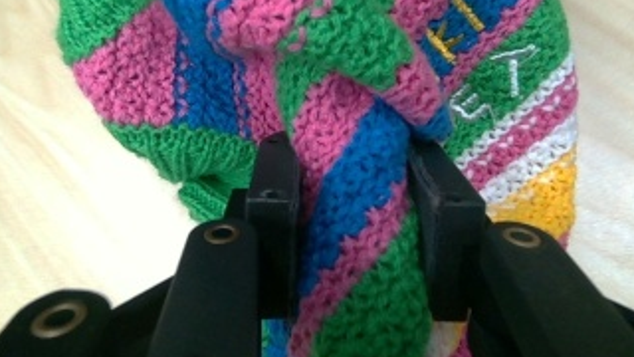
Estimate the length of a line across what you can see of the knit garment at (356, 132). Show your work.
True size ~ 10.1 cm
Edges: (113, 132), (575, 132)
Size in pixels = 575 - 113 = 462 px
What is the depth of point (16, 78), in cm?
20.0
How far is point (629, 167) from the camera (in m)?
0.135
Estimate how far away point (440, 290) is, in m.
0.072
